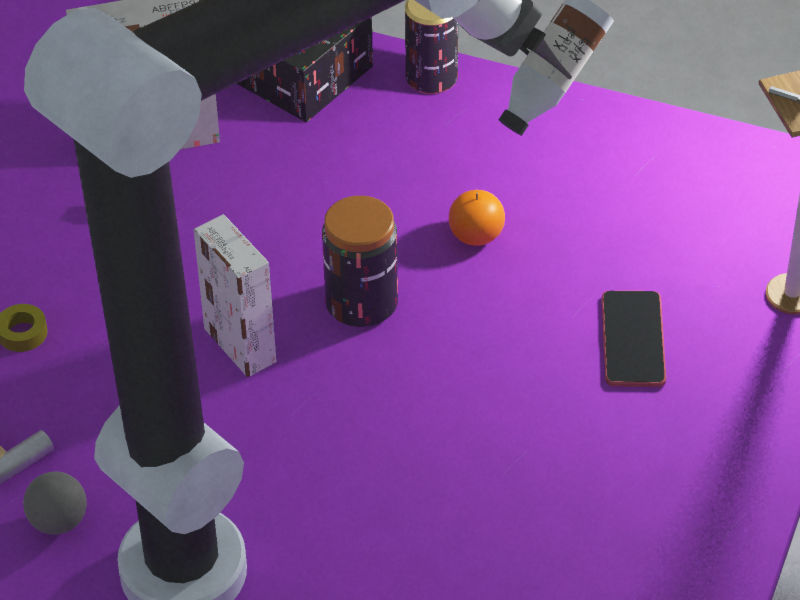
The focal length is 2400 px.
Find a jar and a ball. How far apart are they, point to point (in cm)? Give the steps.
Jar: at (360, 261), depth ≈ 266.9 cm
Ball: at (54, 503), depth ≈ 251.7 cm
Offset across the image ≈ 40.8 cm
Depth offset = 266.9 − 251.7 = 15.2 cm
Distance = √(offset across the image² + depth offset²) = √(40.8² + 15.2²) = 43.5 cm
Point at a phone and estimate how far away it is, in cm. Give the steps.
Location: (633, 339)
Edge pixels: (603, 339), (663, 337)
Span in the image = √((663 − 603)² + (339 − 337)²) = 60 px
True span ≈ 6.8 cm
Depth = focal length × true span / span in the image = 2400 × 6.8 / 60 = 272.0 cm
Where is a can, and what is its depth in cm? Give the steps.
Location: (430, 50)
Edge pixels: (405, 47), (457, 47)
Span in the image = 457 − 405 = 52 px
True span ≈ 6.4 cm
Depth = focal length × true span / span in the image = 2400 × 6.4 / 52 = 295.4 cm
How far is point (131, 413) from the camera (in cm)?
228.2
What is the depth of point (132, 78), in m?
1.95
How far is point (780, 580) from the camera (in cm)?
358.5
